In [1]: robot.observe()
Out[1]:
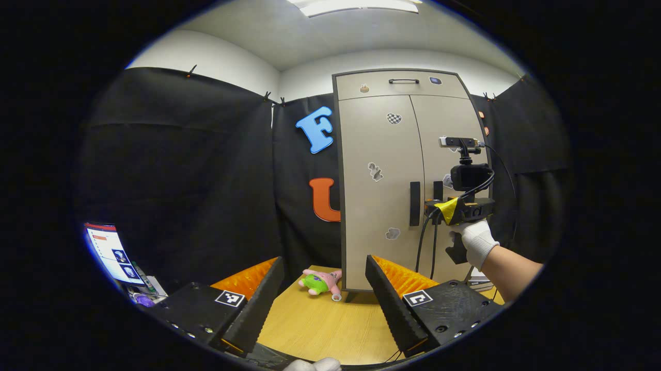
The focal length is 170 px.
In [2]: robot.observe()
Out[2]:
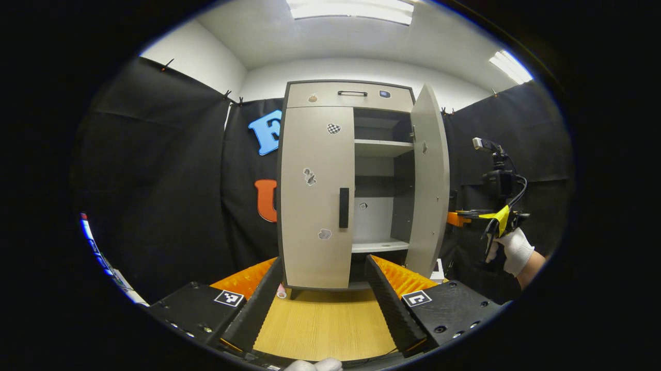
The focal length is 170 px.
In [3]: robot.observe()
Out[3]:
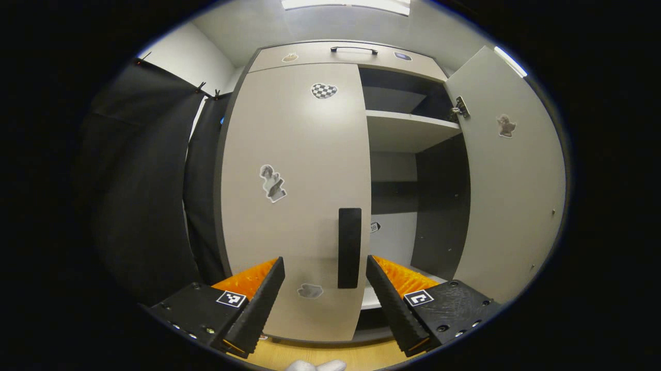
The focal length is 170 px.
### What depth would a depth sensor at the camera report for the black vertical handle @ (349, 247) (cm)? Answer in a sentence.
The camera sees the black vertical handle @ (349, 247) at a depth of 21.8 centimeters.

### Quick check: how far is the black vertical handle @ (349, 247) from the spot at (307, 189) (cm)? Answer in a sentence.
The black vertical handle @ (349, 247) and the spot at (307, 189) sit about 11.7 centimeters from each other.

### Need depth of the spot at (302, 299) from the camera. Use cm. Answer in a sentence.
From the look of it, the spot at (302, 299) is 24.5 centimeters from the camera.

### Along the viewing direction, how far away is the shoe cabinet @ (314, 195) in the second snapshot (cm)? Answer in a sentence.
The shoe cabinet @ (314, 195) in the second snapshot sits 54.0 centimeters from the camera.

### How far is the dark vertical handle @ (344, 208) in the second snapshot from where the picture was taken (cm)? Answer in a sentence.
Along the camera's viewing axis, the dark vertical handle @ (344, 208) in the second snapshot is 52.9 centimeters out.

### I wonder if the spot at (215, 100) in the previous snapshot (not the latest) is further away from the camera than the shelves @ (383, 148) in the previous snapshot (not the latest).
Yes.

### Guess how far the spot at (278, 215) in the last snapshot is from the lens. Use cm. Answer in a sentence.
The spot at (278, 215) in the last snapshot appears at a camera distance of 24.6 centimeters.

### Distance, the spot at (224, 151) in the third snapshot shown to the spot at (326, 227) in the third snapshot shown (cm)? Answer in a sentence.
Taking depth into account, the spot at (224, 151) in the third snapshot shown and the spot at (326, 227) in the third snapshot shown are 22.9 centimeters apart.

